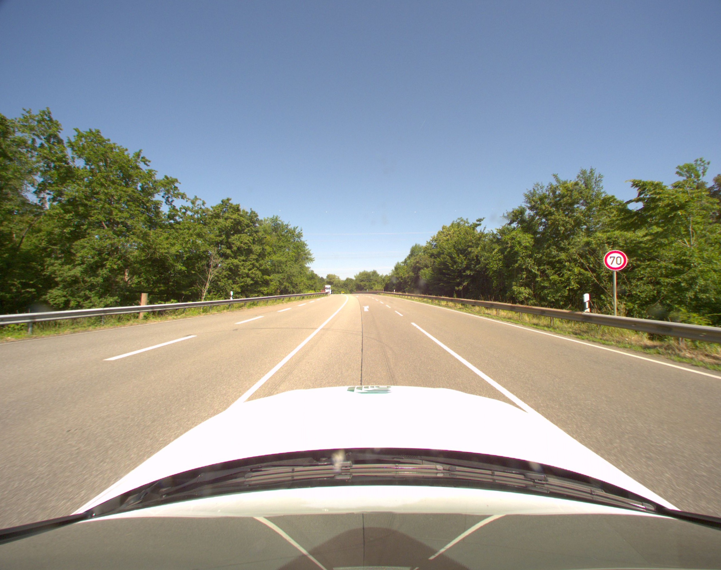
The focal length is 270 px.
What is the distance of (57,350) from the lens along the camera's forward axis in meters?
6.89

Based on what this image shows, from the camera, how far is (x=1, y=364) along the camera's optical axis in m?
5.64

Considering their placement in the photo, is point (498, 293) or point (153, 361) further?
point (498, 293)

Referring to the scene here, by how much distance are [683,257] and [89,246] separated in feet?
109

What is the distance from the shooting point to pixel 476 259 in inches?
1080

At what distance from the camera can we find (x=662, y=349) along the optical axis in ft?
19.1

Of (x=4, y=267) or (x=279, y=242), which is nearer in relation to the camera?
(x=4, y=267)

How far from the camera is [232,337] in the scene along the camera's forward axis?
27.0 feet

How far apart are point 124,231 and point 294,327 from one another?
20.0 meters

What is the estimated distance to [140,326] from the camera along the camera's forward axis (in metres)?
11.2

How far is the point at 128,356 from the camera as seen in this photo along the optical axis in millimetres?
6109

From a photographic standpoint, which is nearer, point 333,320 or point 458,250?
point 333,320

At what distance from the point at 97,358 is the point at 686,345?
1296 centimetres

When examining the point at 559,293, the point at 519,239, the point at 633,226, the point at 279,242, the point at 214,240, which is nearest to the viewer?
the point at 633,226

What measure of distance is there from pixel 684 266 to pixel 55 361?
18559 mm

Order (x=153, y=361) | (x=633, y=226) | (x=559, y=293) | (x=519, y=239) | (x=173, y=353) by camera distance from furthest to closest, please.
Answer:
(x=519, y=239) → (x=559, y=293) → (x=633, y=226) → (x=173, y=353) → (x=153, y=361)

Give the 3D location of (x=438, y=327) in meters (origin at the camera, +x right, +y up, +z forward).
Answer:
(2.67, -1.59, 9.83)

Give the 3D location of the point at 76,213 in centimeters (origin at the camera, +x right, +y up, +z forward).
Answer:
(-2213, 529, 2062)

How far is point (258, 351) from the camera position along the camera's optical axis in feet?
21.2

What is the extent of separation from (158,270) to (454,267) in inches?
1160

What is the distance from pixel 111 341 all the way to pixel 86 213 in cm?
2067

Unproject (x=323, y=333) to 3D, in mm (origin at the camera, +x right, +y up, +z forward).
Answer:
(-1394, -1632, 8861)

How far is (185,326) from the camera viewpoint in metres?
11.1
